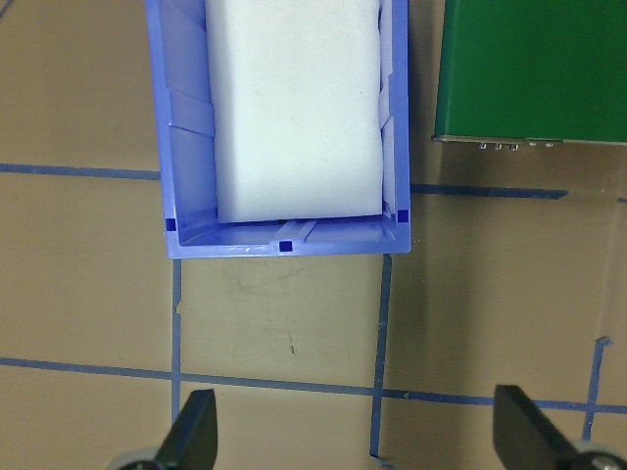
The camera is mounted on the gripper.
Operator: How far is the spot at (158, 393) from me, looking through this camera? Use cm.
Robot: 55.3 centimetres
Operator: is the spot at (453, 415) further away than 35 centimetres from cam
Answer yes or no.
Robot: yes
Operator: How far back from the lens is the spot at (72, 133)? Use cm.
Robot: 51.7 centimetres
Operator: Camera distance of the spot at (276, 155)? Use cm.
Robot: 46.4 centimetres
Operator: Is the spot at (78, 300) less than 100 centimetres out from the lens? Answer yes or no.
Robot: yes
